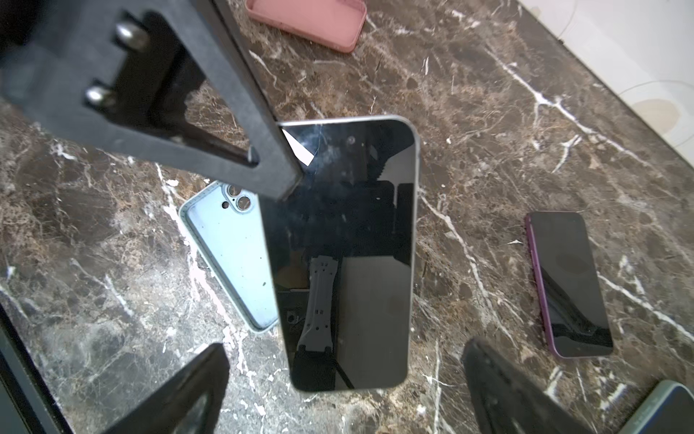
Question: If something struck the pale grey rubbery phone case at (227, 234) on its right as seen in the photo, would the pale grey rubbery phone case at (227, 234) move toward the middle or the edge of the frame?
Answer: the edge

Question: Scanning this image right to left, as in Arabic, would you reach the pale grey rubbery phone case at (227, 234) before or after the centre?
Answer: after

